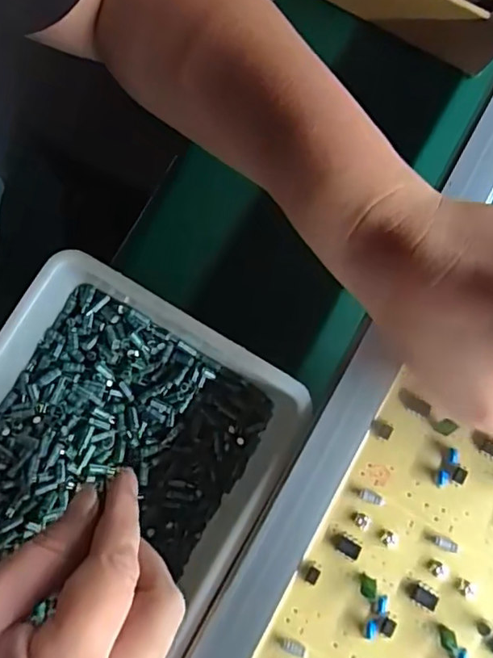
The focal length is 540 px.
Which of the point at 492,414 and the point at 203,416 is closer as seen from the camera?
the point at 492,414

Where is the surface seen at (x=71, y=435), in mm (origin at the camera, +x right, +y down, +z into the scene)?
(-94, 53, 291)

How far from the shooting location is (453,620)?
9.81 inches

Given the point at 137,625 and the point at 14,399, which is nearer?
the point at 137,625

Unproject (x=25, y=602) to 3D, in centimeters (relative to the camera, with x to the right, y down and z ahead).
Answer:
(-8.1, 9.6, 20.6)

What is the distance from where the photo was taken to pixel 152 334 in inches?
11.52

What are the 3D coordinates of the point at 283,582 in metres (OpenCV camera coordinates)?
(0.014, 0.105, 0.254)

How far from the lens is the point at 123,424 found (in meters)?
0.300

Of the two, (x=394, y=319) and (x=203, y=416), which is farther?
(x=203, y=416)

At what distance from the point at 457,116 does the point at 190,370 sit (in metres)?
0.268

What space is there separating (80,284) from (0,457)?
9.8 centimetres

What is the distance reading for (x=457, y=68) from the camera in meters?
0.356

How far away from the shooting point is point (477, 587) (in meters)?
0.251

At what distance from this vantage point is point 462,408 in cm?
20.9

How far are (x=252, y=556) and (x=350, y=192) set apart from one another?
165 millimetres

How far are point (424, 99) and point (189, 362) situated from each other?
0.269 m

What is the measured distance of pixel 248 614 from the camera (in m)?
0.254

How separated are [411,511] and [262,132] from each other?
0.177 m

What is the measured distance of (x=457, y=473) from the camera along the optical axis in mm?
255

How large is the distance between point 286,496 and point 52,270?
15.3 centimetres

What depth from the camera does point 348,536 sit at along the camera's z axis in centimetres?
25.5
